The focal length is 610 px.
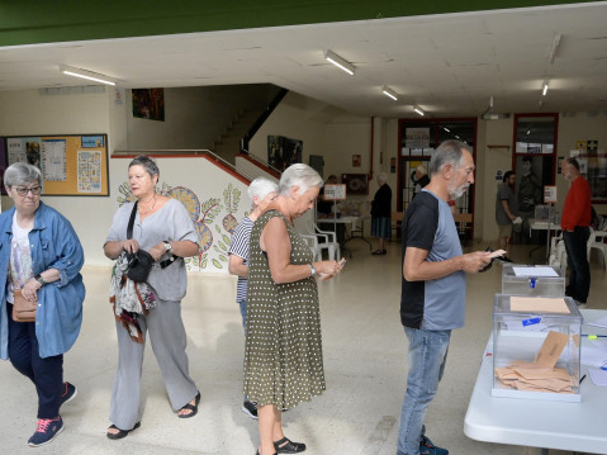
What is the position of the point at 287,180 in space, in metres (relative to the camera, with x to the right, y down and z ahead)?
(-0.07, -0.21, 2.78)

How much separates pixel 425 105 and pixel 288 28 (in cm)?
686

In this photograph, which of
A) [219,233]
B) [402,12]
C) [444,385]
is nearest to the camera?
[444,385]

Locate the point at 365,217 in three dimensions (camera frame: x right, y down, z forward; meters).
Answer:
(1.39, -0.22, 13.67)

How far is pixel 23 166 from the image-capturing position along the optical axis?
3.25 meters

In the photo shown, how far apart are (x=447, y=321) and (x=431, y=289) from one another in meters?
0.16

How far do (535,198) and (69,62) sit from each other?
1001 cm

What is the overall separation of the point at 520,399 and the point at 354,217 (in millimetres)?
9682

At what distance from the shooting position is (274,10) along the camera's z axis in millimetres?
5666

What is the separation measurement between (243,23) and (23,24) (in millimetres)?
2526

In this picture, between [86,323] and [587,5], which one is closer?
[587,5]

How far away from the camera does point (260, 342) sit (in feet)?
9.20

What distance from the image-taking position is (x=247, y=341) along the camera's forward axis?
2865 millimetres

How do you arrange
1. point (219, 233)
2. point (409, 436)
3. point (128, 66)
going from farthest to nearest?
1. point (219, 233)
2. point (128, 66)
3. point (409, 436)

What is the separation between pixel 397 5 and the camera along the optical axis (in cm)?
529

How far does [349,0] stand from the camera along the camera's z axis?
5406 mm

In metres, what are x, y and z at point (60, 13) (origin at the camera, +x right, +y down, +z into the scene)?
(-2.48, -2.18, 6.38)

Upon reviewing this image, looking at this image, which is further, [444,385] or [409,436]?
[444,385]

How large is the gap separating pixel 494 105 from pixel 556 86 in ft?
8.82

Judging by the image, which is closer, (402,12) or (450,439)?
(450,439)

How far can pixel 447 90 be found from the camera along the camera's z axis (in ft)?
32.3

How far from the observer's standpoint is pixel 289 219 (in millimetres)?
2811

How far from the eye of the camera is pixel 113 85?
931 centimetres
